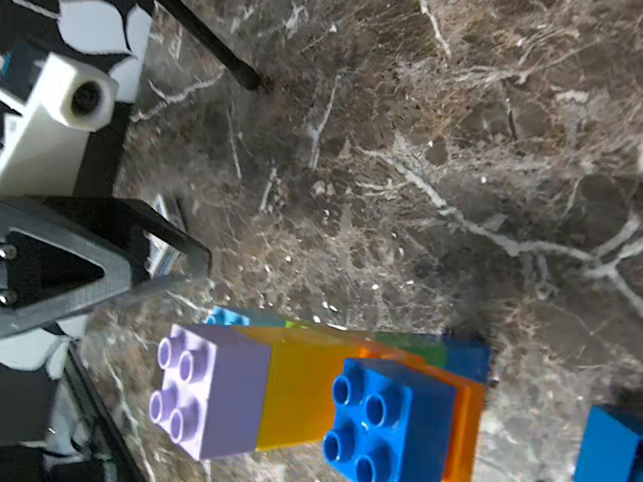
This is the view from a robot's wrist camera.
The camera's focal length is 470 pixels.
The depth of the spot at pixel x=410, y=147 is 11.7in.
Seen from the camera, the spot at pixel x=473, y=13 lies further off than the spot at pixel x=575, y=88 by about 2.1in.
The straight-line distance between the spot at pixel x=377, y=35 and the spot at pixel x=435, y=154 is 4.3in.
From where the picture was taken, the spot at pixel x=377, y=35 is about 13.3in away.
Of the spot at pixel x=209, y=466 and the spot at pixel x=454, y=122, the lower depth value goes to the spot at pixel x=454, y=122.
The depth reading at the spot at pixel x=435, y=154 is 11.1in.
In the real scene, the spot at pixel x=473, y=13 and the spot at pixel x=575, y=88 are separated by 3.4in, point to point.
